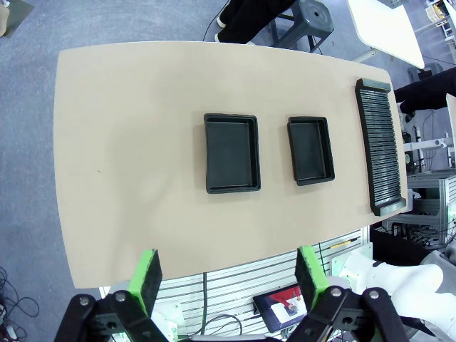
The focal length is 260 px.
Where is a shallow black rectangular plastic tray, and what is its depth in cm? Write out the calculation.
Pixel: (231, 135)
Edges: (231, 115), (233, 191)
Apparent size = sqrt((233 - 231)^2 + (191 - 115)^2) = 76 px
True size ≈ 18.9 cm
Depth = focal length * true size / apparent size = 260 * 18.9 / 76 = 64.7 cm
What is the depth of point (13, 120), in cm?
112.2
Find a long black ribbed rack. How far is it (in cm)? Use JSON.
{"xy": [374, 108], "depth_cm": 80.3}
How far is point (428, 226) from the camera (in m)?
1.591
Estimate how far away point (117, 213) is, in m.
0.549
